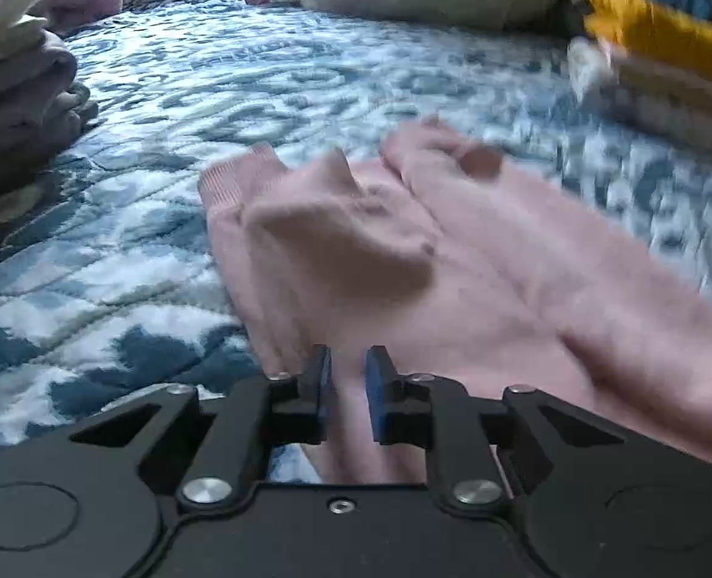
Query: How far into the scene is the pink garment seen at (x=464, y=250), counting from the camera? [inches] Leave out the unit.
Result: 8.2
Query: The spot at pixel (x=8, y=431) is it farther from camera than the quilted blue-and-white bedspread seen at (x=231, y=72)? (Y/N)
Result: N.
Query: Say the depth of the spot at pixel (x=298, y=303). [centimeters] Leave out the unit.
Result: 17.0
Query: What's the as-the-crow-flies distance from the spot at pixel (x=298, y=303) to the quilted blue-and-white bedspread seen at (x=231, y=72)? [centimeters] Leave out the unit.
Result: 39.1
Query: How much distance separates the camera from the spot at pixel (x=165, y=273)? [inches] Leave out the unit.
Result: 8.0
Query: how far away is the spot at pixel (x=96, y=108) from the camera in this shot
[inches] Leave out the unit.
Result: 13.4
